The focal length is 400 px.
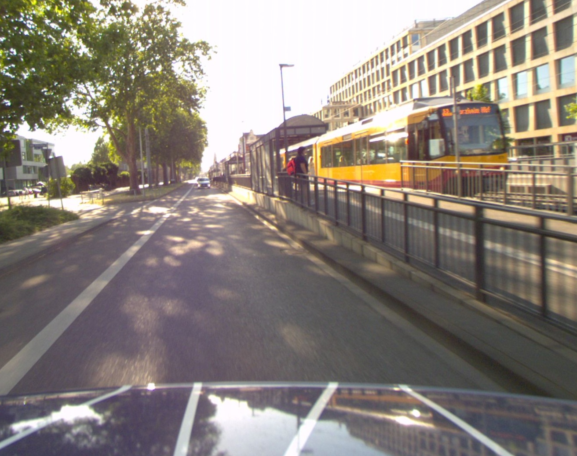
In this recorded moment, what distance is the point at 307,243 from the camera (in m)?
9.31

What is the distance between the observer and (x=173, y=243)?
1002 cm

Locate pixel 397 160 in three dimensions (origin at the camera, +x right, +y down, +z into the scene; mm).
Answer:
(3931, -2650, 16490)

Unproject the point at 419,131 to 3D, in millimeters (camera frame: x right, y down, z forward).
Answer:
(4225, -3342, 14676)

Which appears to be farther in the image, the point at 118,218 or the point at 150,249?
the point at 118,218

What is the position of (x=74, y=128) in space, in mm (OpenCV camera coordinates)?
(-21899, -10016, 36702)

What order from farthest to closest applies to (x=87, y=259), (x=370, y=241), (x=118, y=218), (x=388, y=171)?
(x=388, y=171)
(x=118, y=218)
(x=87, y=259)
(x=370, y=241)

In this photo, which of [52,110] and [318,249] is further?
[52,110]

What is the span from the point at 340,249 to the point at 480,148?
8404 mm

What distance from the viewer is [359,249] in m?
7.28

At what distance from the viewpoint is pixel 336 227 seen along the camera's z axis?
8.57 meters

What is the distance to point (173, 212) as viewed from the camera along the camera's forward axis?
60.3 ft

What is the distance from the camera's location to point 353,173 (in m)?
20.5

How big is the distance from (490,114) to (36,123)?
14.7 m

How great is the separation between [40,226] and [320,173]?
17.3 meters

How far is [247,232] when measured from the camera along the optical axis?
11.9m

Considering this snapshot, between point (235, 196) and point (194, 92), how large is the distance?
414 inches

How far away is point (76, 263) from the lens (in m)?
7.59

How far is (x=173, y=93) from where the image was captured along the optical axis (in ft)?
111

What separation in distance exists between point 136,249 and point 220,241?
2176 mm

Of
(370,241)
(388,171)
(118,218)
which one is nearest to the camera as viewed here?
(370,241)

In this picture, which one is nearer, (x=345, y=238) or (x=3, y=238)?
(x=345, y=238)

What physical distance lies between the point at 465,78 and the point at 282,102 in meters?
52.9
